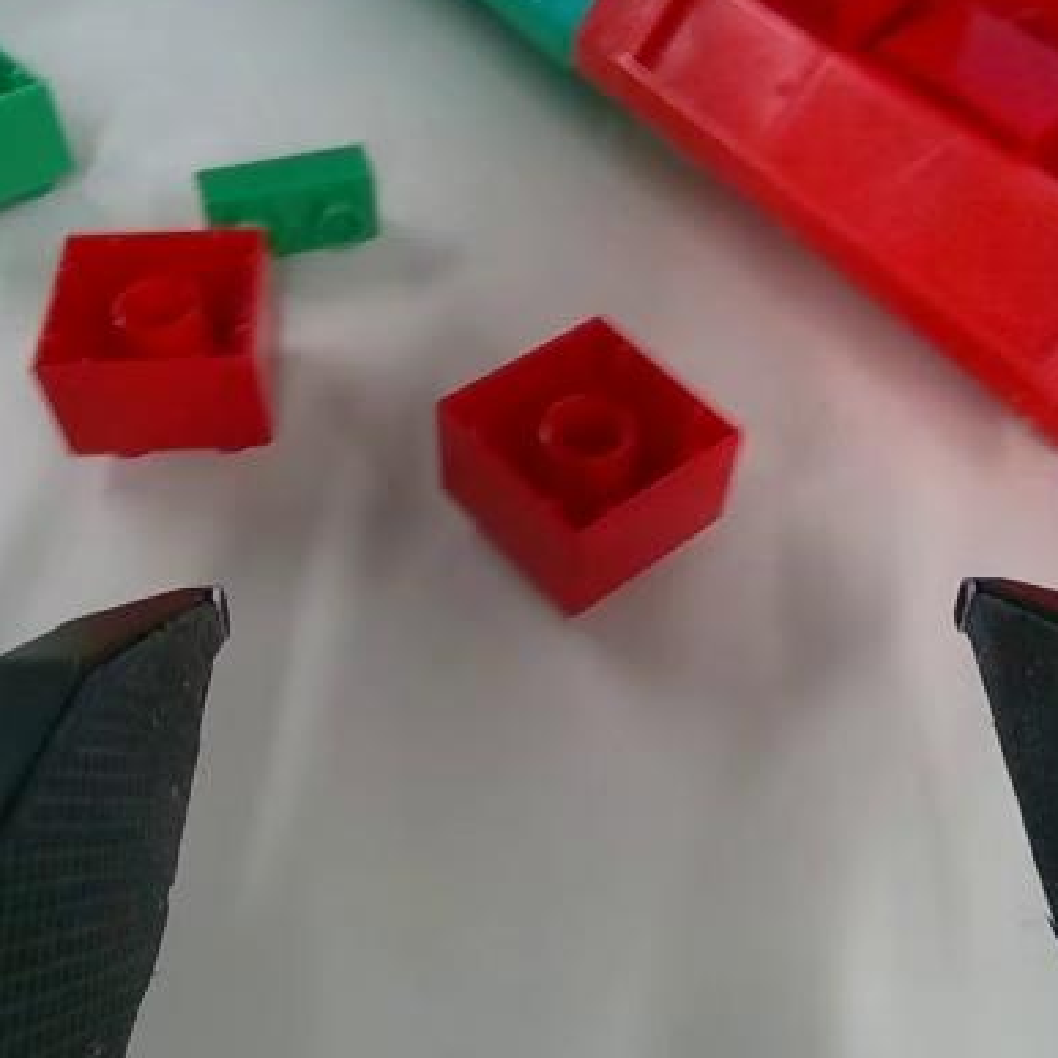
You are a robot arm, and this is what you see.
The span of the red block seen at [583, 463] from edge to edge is 3.7 cm.
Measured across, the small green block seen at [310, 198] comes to 1.6 cm.
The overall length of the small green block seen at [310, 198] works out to 3.0 cm.
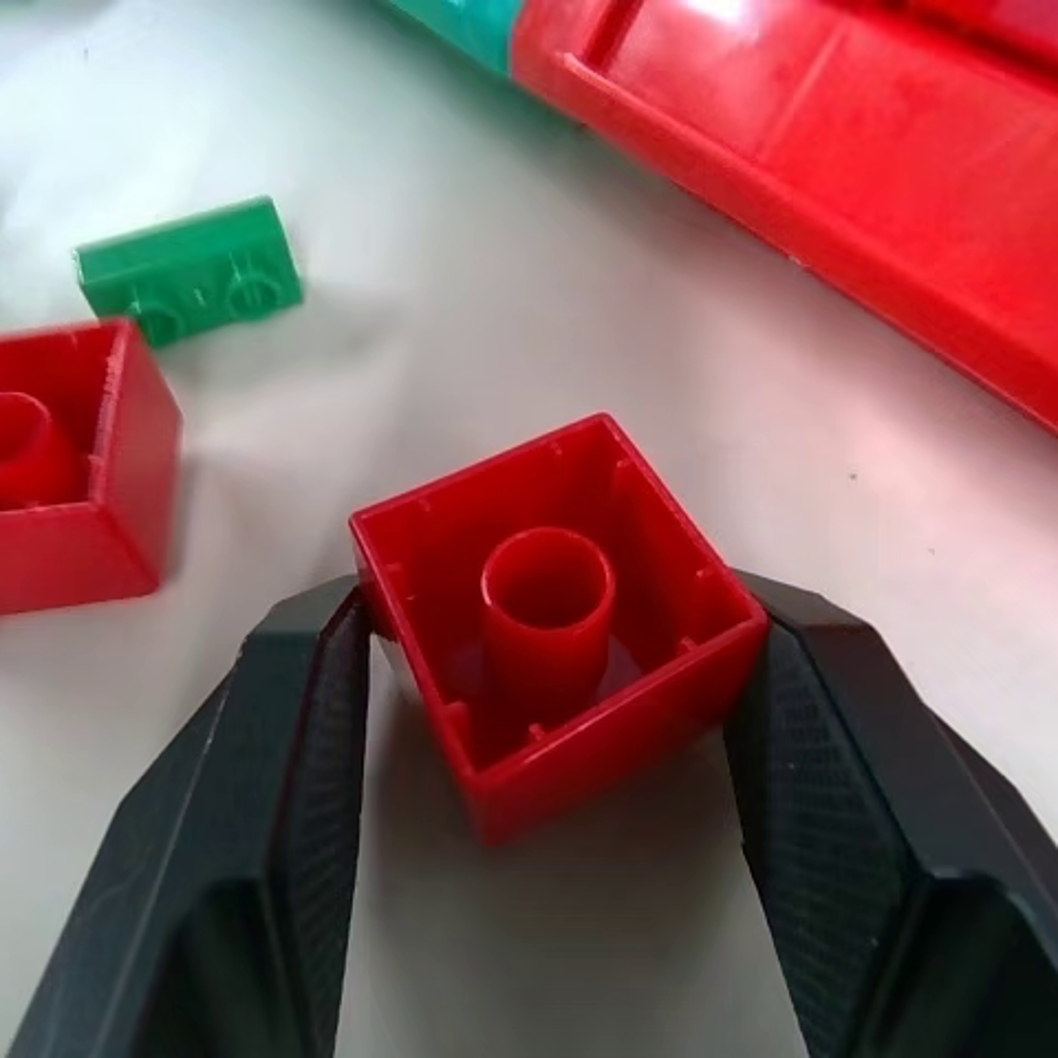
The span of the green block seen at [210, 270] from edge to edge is 1.7 cm.
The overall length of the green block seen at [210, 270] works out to 3.1 cm.
